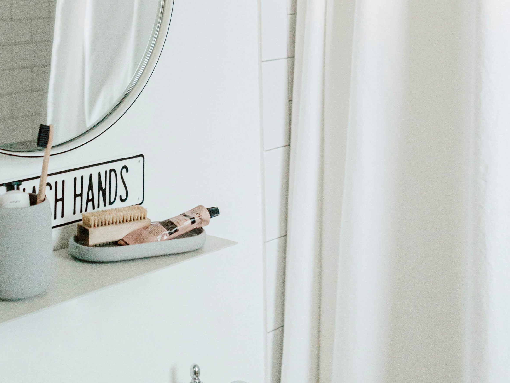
### The pink tube of hand cream at 170,226, length end to end, in m?
Roughly 0.15 meters.

### If I'm looking through this camera, how far away is the white ceramic toothbrush holder at 15,250, in m?
Roughly 1.39 meters.

